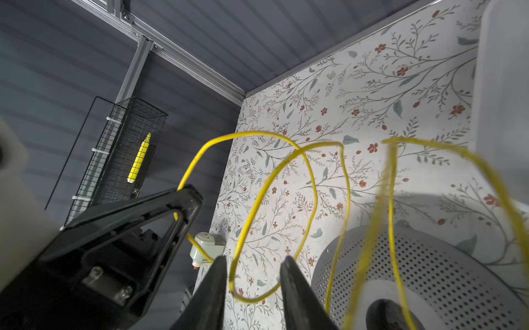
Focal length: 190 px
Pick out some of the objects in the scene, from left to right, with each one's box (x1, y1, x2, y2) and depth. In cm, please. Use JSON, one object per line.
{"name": "black wire basket", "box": [66, 97, 168, 224], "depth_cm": 54.1}
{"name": "gray perforated round device", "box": [311, 226, 527, 330], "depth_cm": 16.8}

